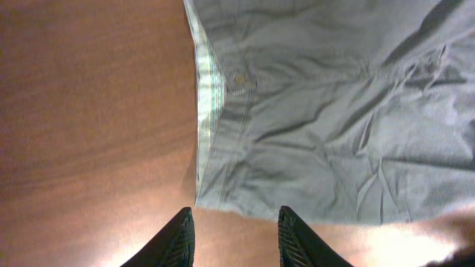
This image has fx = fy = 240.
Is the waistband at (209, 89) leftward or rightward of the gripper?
left

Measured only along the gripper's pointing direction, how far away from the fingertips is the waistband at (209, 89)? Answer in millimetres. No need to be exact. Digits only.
292

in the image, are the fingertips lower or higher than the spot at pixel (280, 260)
higher

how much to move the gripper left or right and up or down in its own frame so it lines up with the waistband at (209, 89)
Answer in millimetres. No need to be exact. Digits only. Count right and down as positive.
(-44, 30)

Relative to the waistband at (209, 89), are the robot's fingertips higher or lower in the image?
lower

